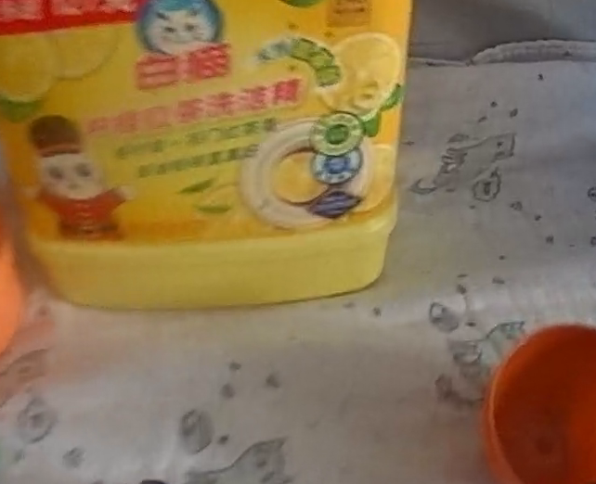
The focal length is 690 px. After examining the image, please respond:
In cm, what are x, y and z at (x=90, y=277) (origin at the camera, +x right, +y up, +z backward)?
(-8.2, -1.3, -26.4)

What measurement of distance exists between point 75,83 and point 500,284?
0.182m

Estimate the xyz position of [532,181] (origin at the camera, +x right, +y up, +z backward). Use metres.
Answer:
(0.113, 0.031, -0.322)

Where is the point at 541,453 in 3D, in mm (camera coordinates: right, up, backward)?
(84, -73, -221)

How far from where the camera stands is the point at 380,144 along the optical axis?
0.236 m

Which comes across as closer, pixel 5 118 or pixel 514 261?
pixel 5 118

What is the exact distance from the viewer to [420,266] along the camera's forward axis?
0.290 m

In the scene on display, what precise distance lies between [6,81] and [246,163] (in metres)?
0.086

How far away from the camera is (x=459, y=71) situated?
34.5 cm

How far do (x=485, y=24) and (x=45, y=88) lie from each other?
9.60 inches

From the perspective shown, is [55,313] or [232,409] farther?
[55,313]

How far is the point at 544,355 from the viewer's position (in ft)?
0.707

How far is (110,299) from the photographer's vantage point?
0.896 feet

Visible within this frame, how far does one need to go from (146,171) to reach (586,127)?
229 mm

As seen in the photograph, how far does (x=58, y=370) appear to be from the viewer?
25.6 cm

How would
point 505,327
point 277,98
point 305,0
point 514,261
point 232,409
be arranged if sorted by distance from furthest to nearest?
point 514,261, point 505,327, point 232,409, point 277,98, point 305,0

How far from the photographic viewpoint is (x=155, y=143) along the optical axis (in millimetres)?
222

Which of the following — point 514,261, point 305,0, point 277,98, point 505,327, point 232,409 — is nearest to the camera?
point 305,0

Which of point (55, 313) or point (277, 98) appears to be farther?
point (55, 313)

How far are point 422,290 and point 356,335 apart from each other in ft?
0.118

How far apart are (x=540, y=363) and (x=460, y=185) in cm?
12.2

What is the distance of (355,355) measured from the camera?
0.840ft

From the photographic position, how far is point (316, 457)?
22.7cm
